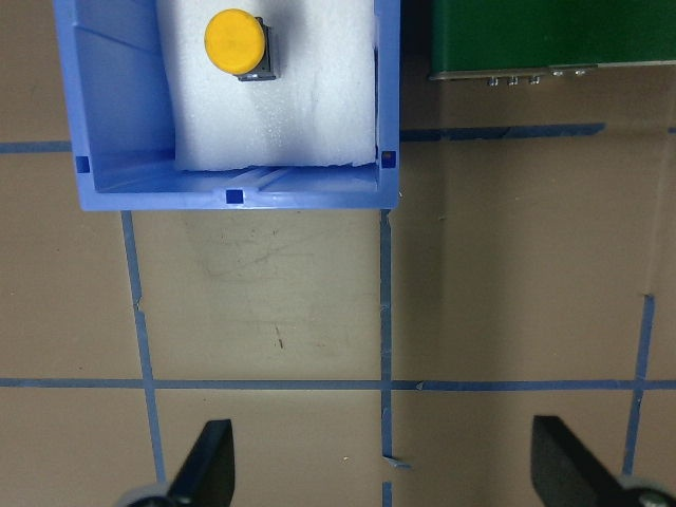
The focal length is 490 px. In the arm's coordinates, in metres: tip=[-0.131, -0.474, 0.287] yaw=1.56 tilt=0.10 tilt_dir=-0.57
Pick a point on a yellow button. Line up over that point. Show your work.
Yellow button: at (233, 37)
Where the gripper would land: (374, 253)
Error right in the picture: about -0.087 m
Error up in the picture: about 0.163 m
Picture right, in the arm's axes = (cos(yaw), sin(yaw)) = (cos(1.56), sin(1.56)) = (0.011, 1.000)
Picture up, in the arm's axes = (-sin(yaw), cos(yaw)) = (-1.000, 0.011)
Move = error right * picture right + error up * picture up = -0.087 * (0.011, 1.000) + 0.163 * (-1.000, 0.011) = (-0.164, -0.085) m
Target = tip + move = (-0.131, -0.474) + (-0.164, -0.085) = (-0.295, -0.559) m
Distance to move = sqrt((-0.164)^2 + (-0.085)^2) = 0.185 m
Lined up before the move (within 0.02 m)? 0.185 >= 0.02, so no
